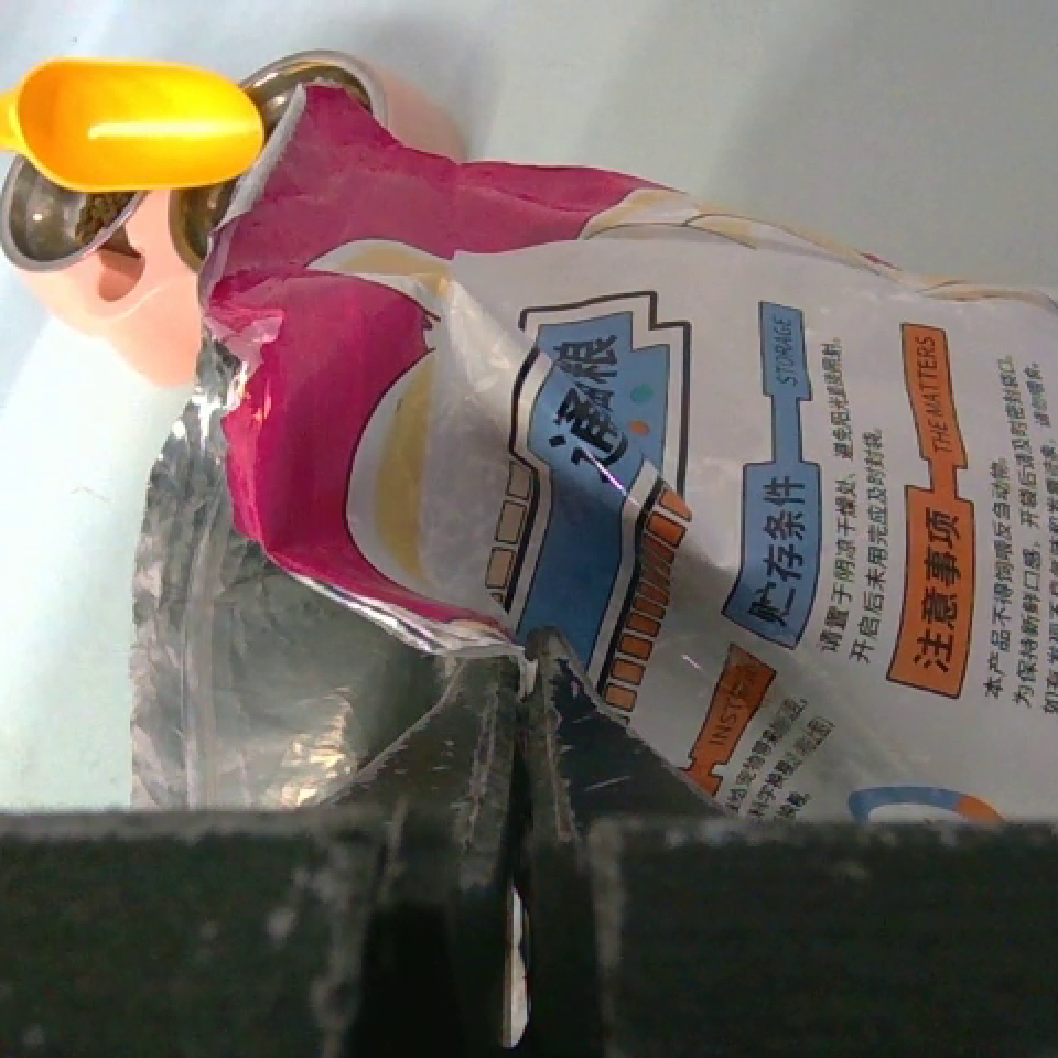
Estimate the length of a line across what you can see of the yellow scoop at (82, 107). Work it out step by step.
Actual span ≈ 5.9 cm
Opposite edges: (82, 60), (82, 190)
Span in pixels = 190 - 60 = 130 px
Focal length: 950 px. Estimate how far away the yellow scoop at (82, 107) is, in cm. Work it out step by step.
Distance from the camera = focal length * actual span / span in pixels = 950 * 5.9 / 130 = 43.1 cm
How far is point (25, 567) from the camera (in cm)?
54.7
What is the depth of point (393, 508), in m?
0.141
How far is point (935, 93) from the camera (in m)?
0.394
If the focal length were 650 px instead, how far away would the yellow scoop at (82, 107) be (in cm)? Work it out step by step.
Distance from the camera = focal length * actual span / span in pixels = 650 * 5.9 / 130 = 29.5 cm
